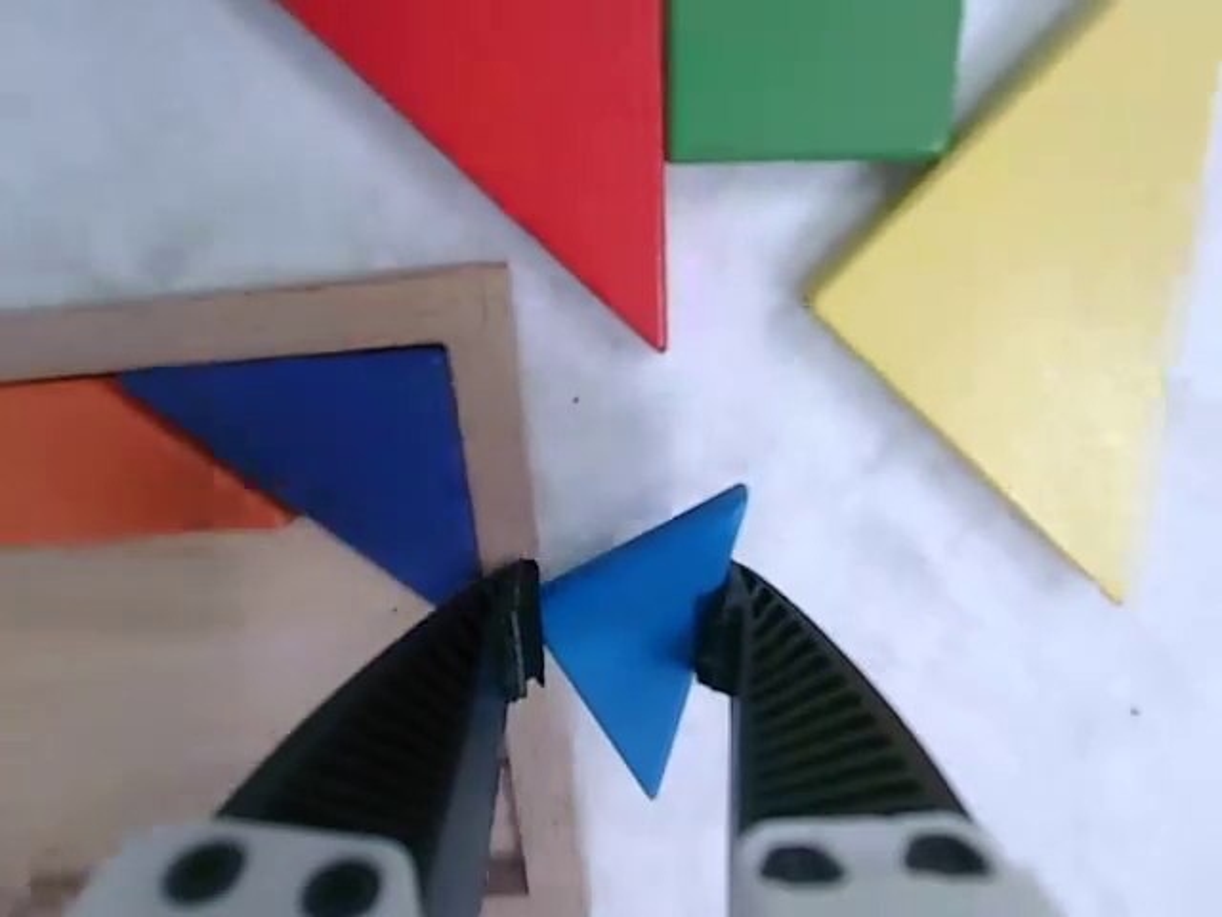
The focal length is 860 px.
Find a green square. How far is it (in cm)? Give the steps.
Position in the image: (814, 79)
Edges: (667, 82), (955, 82)
Apparent size = 955 - 667 = 288 px
Real size ~ 3.6 cm
Distance from the camera = focal length * real size / apparent size = 860 * 3.6 / 288 = 10.8 cm
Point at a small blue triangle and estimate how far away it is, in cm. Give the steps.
Position in the image: (640, 669)
Edges: (541, 591), (695, 641)
Apparent size = sqrt((695 - 541)**2 + (641 - 591)**2) = 162 px
Real size ~ 2.4 cm
Distance from the camera = focal length * real size / apparent size = 860 * 2.4 / 162 = 12.7 cm
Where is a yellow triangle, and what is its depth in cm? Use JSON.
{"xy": [1043, 287], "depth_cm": 11.9}
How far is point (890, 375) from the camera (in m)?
0.123
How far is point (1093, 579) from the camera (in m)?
0.132
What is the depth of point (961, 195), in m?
0.115
